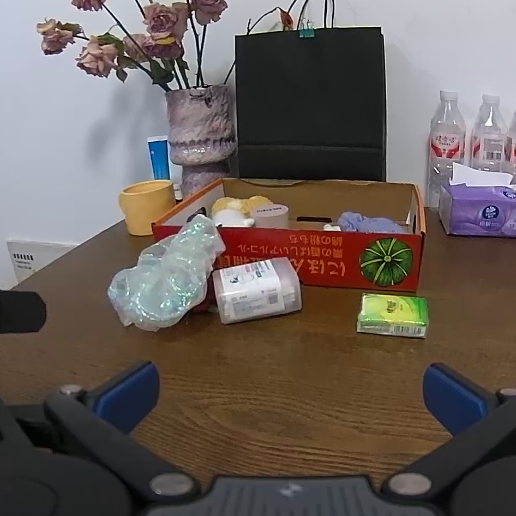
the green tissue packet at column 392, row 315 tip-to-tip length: 2.6 inches
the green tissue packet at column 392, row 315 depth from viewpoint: 14.6 inches
